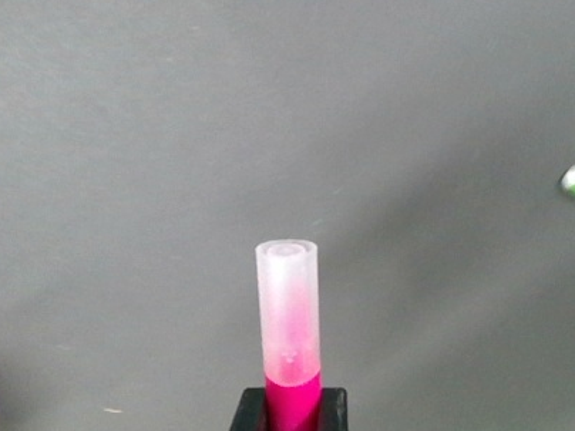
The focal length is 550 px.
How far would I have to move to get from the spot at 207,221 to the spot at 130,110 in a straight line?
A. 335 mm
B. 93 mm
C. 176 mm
B.
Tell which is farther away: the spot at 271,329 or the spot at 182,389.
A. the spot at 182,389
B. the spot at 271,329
A.
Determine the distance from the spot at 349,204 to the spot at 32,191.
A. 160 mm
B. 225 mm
B.
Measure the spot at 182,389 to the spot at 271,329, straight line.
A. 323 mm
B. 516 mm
A.
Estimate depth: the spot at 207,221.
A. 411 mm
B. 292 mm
A.
